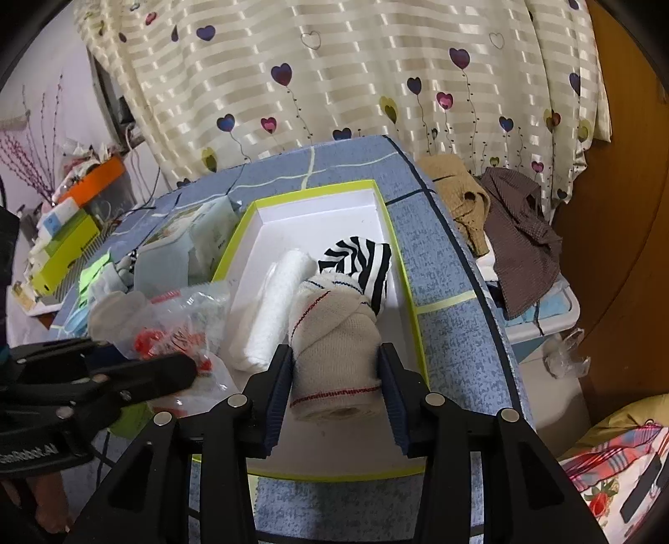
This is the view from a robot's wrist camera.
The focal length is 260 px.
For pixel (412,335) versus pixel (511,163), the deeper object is pixel (511,163).
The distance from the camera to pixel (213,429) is 62 millimetres.
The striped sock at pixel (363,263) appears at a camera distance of 166 millimetres.
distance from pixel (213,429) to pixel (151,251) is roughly 210 millimetres
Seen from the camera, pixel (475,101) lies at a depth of 493 millimetres.
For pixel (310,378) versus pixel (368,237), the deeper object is pixel (368,237).
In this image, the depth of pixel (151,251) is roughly 201 millimetres.
